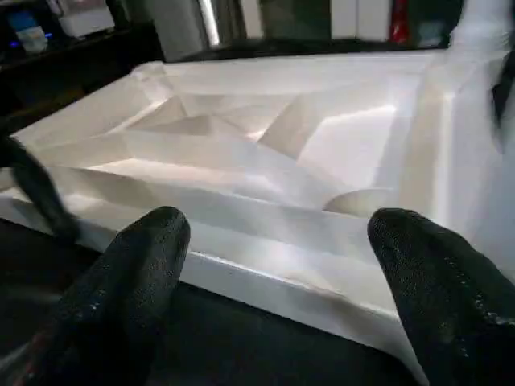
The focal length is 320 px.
Using depth, how far is the tabletop at (257, 346) from the point at (10, 243) in cm?
25.0cm

Checking: how far is the tabletop at (257, 346) from my camera right now in cm?
16.9cm

What's the depth of the point at (219, 307) in this frame in cm?
19.4cm

Depth of the point at (10, 243) from the viewer in cm?
28.1cm

Determine whether the point at (225, 319) is positioned farther from the camera than the point at (362, 304). Return a boolean.
True

How far off is the point at (61, 278) from whoever took this picture in cm?
23.4cm

